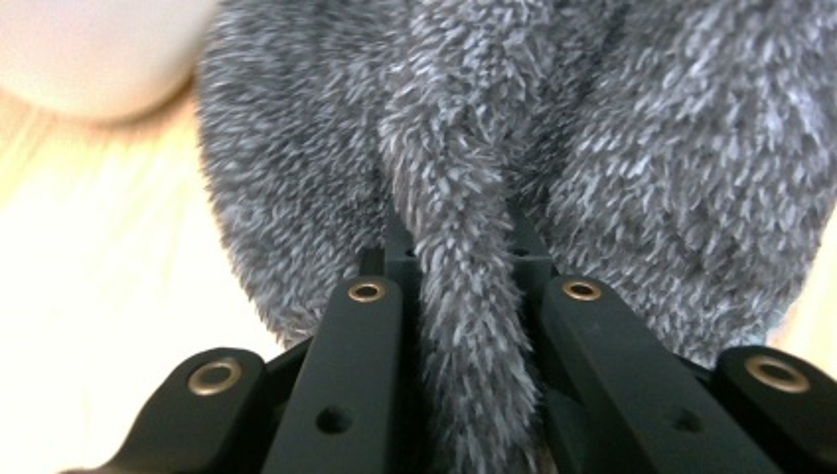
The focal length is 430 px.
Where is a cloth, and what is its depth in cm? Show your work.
Position in the image: (614, 149)
Edges: (224, 237), (818, 237)
Apparent size = 818 − 224 = 594 px
Real size ≈ 13.5 cm
Depth = focal length × real size ÷ apparent size = 430 × 13.5 ÷ 594 = 9.8 cm
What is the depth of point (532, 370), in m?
0.072
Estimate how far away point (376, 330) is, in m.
0.066
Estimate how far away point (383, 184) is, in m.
0.112
